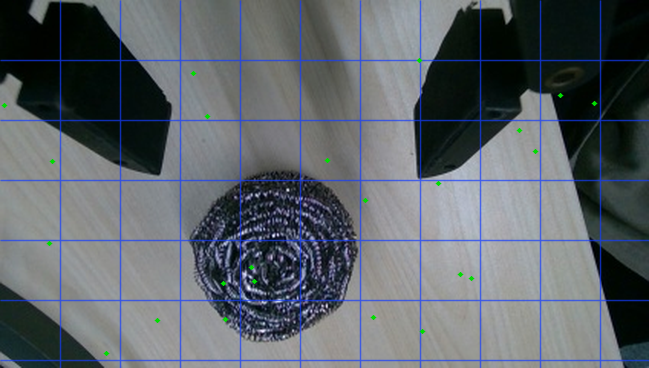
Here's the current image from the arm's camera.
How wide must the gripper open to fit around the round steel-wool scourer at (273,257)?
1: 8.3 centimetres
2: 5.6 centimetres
2
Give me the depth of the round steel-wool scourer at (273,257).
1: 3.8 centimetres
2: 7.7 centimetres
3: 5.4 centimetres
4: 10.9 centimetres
4
